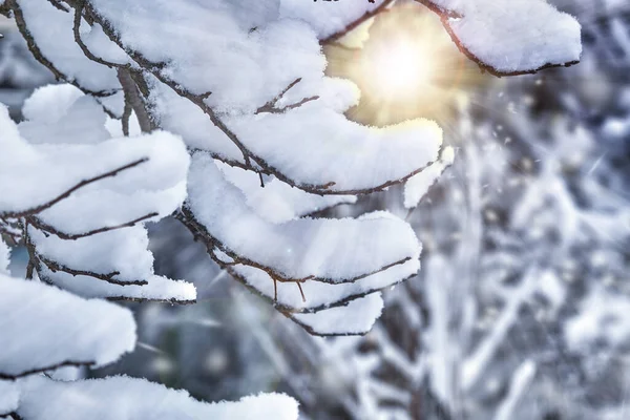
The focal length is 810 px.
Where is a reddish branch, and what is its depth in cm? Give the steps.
Location: (88, 233)
Edges: (30, 224), (158, 214)
Span in pixels = √((158 - 30)² + (224 - 214)²) = 128 px
Physical span ≈ 11.7 cm
Distance from the camera = focal length · physical span / span in pixels = 810 · 11.7 / 128 = 74.0 cm
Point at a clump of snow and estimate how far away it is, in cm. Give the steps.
Location: (297, 236)
Edges: (186, 203), (417, 257)
Span in pixels = √((417 - 186)² + (257 - 203)²) = 237 px
Physical span ≈ 23.7 cm
Distance from the camera = focal length · physical span / span in pixels = 810 · 23.7 / 237 = 81.0 cm
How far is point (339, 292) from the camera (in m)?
0.860
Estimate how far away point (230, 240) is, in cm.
79.1
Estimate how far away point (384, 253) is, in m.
0.823
